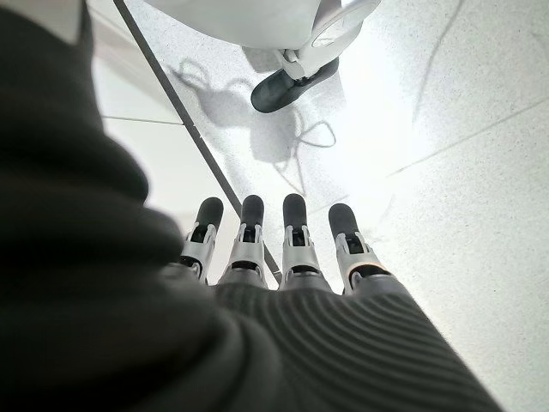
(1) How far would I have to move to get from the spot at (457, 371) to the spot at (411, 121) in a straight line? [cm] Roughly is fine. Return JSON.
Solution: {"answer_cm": 54}
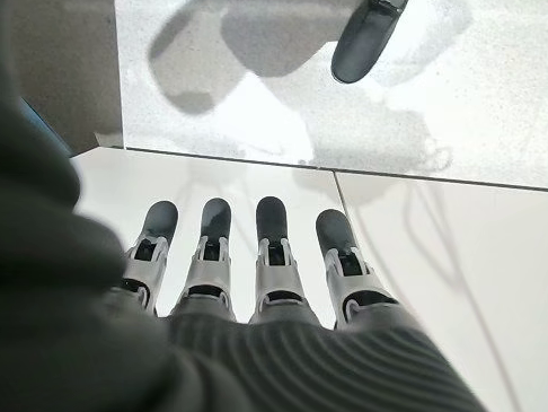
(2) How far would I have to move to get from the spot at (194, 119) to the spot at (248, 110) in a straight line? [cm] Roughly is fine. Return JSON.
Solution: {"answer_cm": 10}
